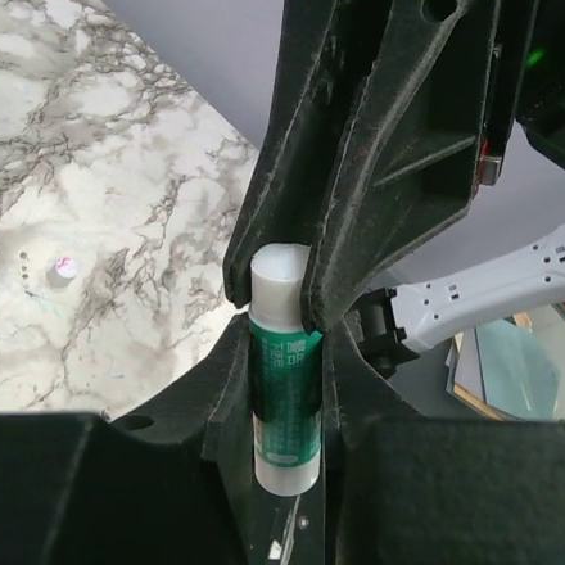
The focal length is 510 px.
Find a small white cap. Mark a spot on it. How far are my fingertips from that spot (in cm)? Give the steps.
Where the fingertips would meet: pixel (292, 327), depth ≈ 14.9 cm
Small white cap: pixel (278, 263), depth ≈ 11.7 cm
Ahead = object depth - fingertip depth = 11.7 - 14.9 = -3.2 cm
Right of the fingertips ≈ -0.2 cm
Down from the fingertips ≈ -1.9 cm
Total distance = √(ahead² + right² + down²) = √((-3.2)² + (-0.2)² + (-1.9)²) = 3.7 cm
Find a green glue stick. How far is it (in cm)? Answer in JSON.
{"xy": [286, 353], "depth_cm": 12.0}
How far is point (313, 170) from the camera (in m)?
0.137
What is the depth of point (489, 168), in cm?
16.7
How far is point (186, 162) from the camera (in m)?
0.636
